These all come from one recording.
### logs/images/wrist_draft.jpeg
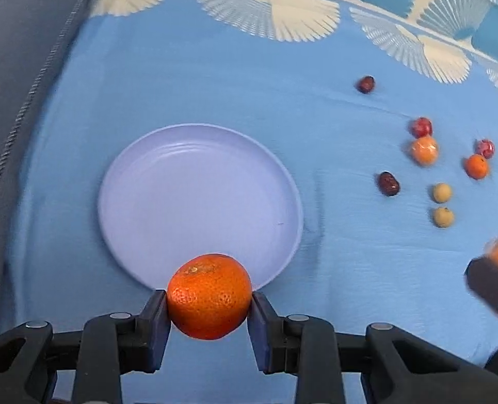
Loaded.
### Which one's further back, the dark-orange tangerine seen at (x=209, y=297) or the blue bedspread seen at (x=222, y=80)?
the blue bedspread

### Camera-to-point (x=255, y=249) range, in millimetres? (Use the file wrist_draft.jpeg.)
around 373 mm

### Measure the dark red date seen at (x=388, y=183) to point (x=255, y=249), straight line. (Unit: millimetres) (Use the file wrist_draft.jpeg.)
around 191 mm

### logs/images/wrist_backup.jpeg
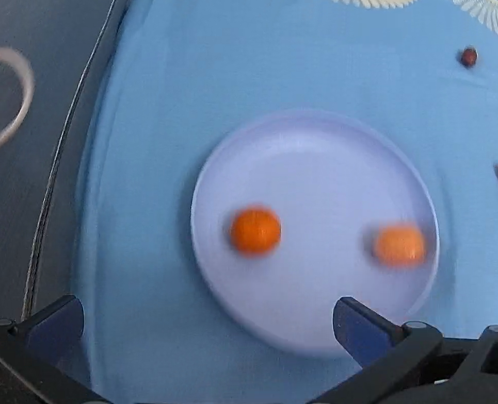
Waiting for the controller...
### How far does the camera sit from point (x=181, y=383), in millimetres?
around 240 mm

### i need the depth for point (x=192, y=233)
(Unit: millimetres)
around 288 mm

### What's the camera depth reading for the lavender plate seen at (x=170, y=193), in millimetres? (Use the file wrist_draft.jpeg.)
around 383 mm

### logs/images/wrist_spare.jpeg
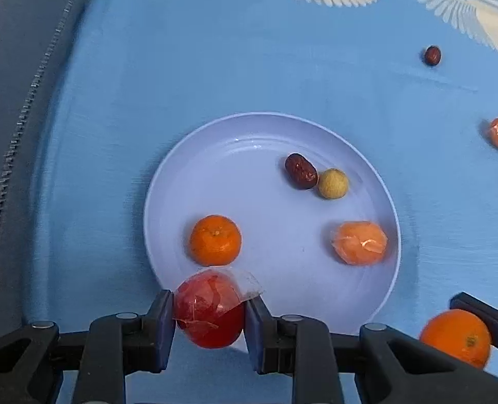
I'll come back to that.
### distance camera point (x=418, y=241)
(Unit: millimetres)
around 314 mm

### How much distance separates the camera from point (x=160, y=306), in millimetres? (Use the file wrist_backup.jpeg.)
around 261 mm

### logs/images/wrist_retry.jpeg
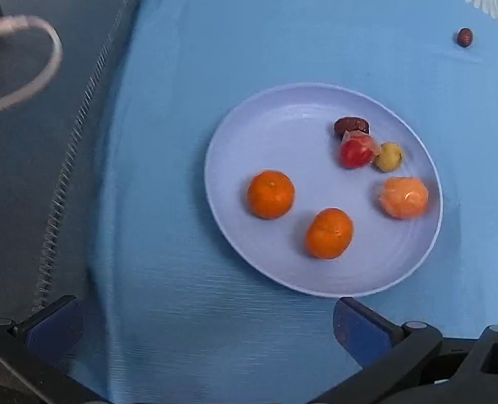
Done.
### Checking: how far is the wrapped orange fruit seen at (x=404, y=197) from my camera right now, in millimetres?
around 288 mm

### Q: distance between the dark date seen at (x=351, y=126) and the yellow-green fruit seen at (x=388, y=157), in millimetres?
around 43 mm

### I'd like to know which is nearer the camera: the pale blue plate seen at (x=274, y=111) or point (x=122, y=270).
point (x=122, y=270)

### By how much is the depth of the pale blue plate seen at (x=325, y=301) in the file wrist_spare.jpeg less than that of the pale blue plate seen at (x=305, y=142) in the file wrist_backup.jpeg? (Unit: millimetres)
52 mm

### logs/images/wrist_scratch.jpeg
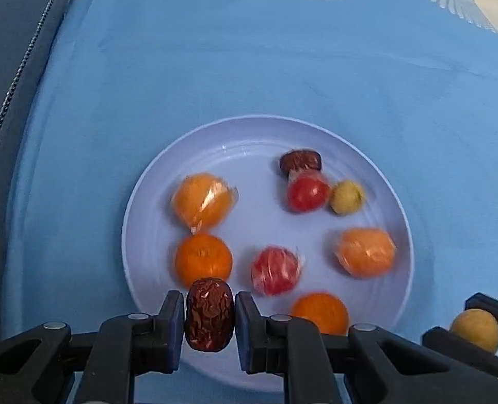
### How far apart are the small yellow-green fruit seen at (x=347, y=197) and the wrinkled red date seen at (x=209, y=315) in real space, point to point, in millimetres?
around 166 mm

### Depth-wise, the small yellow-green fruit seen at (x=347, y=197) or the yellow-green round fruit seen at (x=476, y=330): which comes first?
the yellow-green round fruit

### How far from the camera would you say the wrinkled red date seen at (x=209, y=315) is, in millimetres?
around 132 mm

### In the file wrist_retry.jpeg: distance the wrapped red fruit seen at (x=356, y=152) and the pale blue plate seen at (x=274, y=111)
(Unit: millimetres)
around 83 mm

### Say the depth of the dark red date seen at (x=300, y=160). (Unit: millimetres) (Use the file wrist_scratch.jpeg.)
around 281 mm

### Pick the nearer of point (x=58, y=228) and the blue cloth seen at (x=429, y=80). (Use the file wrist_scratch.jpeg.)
point (x=58, y=228)

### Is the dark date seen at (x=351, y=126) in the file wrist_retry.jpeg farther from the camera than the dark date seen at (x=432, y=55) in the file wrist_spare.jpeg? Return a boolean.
false

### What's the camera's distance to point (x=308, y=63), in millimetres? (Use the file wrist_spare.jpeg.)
around 394 mm

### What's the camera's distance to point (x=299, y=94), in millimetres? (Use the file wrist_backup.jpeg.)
around 367 mm

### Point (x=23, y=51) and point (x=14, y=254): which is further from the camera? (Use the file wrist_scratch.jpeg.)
point (x=23, y=51)

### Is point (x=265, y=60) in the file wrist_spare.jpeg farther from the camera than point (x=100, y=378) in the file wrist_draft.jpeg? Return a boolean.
true

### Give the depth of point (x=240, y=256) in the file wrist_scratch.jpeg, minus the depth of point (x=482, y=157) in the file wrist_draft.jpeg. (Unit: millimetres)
-244 mm

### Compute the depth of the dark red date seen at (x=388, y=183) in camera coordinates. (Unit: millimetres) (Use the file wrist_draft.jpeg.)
around 444 mm

